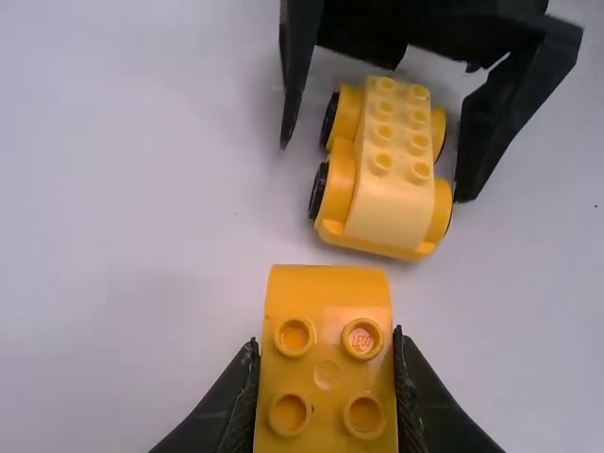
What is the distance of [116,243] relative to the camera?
15.4 centimetres

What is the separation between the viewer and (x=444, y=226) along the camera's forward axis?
6.17 inches

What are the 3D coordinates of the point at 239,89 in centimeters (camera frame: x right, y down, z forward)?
(-4.1, -8.1, 21.2)

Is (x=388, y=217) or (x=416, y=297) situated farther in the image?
(x=416, y=297)

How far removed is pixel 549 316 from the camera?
0.586ft

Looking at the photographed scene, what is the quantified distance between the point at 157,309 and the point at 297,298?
0.255 ft

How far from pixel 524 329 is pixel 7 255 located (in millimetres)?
225

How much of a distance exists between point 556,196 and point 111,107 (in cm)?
25.7

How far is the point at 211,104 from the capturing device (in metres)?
0.202

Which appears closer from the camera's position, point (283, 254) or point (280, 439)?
point (280, 439)

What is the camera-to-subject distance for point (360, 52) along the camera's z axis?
0.698 ft

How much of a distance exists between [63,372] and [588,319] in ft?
0.762

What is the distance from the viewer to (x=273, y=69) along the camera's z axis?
0.226 meters

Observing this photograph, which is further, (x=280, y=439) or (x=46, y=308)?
(x=46, y=308)

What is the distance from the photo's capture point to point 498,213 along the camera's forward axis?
8.07 inches

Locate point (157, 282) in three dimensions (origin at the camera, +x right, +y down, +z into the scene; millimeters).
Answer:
(-62, 21, 149)

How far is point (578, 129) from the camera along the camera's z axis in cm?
25.9
